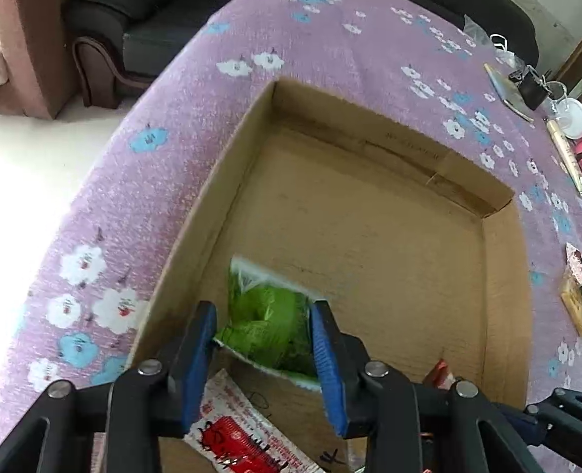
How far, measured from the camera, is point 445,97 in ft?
0.954

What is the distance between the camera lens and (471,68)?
14.62 inches

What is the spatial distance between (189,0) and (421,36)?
99.4 centimetres

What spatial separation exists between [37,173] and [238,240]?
3.841 ft

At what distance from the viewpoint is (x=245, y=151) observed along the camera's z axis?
159 millimetres

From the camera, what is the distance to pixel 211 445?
0.102 meters

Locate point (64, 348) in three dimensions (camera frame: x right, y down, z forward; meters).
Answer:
(-0.102, 0.052, 0.107)

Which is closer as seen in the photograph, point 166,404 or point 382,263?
point 166,404

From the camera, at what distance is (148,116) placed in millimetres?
175

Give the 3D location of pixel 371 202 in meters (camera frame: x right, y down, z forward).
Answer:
(0.052, -0.021, 0.192)

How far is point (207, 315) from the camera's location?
0.108m

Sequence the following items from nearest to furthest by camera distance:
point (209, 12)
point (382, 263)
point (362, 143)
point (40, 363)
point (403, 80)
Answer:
point (40, 363) < point (382, 263) < point (362, 143) < point (403, 80) < point (209, 12)

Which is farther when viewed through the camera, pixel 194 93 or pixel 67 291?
pixel 194 93

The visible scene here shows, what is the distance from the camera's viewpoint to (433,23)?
0.417m

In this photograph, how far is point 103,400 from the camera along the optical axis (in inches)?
2.60

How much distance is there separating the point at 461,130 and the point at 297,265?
236 millimetres

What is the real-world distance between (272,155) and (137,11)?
100.6 cm

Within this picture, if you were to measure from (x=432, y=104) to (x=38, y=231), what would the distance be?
3.646ft

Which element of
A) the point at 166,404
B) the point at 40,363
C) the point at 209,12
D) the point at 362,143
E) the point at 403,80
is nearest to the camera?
the point at 166,404

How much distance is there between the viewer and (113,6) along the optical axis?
2.207 feet

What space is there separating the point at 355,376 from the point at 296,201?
4.54 inches

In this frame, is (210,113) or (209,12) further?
(209,12)

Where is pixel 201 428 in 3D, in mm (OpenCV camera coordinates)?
(-34, 78, 104)
